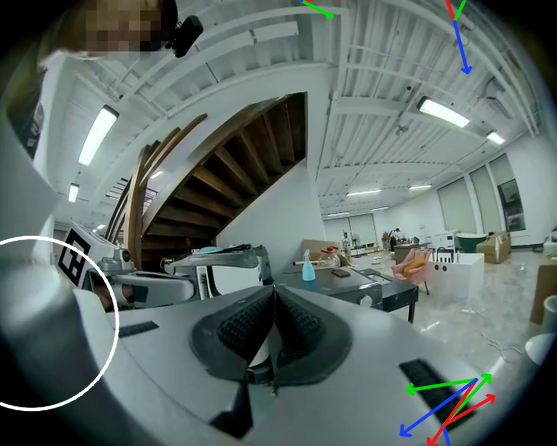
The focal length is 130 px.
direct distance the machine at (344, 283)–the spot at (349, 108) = 1.84 metres.
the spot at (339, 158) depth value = 2.70 metres.
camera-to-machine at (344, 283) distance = 0.66 metres.
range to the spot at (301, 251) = 2.17 metres.
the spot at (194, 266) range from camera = 0.78 metres.
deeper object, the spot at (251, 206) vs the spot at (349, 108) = The spot at (251, 206).
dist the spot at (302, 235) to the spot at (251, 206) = 1.05 metres.
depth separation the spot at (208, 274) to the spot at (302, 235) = 1.47 metres.
